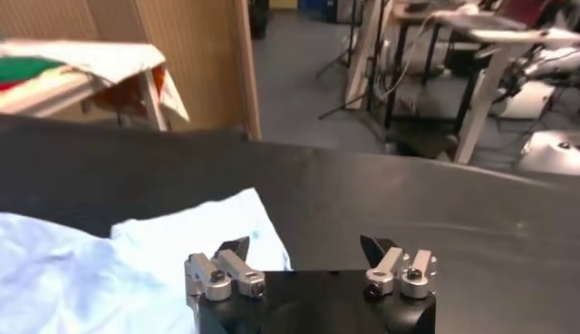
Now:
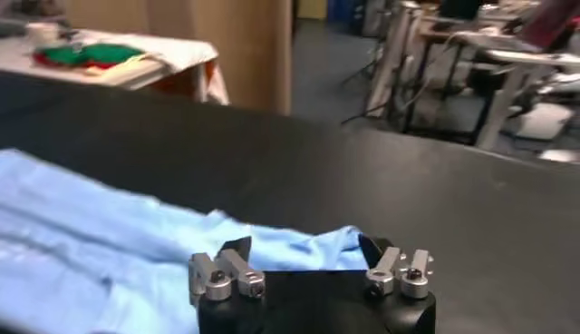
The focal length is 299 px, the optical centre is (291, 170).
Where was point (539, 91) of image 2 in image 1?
[525, 71]
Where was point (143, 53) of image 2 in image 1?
[62, 65]
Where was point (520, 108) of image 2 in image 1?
[505, 90]
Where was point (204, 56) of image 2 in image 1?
[147, 62]
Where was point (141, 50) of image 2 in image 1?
[60, 62]
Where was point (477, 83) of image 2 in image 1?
[456, 64]
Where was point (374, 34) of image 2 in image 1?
[348, 20]
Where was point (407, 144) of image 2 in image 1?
[385, 172]
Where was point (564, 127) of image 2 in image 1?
[548, 103]
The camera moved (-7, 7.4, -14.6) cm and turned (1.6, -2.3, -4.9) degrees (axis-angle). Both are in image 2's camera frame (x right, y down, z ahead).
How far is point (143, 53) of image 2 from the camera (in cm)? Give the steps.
In image 1: (62, 65)
Lens distortion: small
Corrected for the turn = (62, 65) rotated by (-1.6, 2.3, 4.9) degrees = (92, 59)
Parallax in x = 92 - 143 = -51 px
Pixels from centre = 92 - 291 = -199 px
Depth = (focal length * move right - pixels from centre * move ahead) / parallax = (299 * (-7) - (-199) * (-14.6)) / (-51) = (-2093 - 2905.4) / (-51) = -4998.4 / (-51) = 98.0 cm
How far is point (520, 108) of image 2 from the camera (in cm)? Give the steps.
In image 1: (505, 90)
Lens distortion: small
Corrected for the turn = (505, 90) rotated by (-1.6, 2.3, 4.9) degrees = (528, 116)
Parallax in x = 528 - 520 = 8 px, too small to triangulate
Estimated depth ≈ 156.5 cm
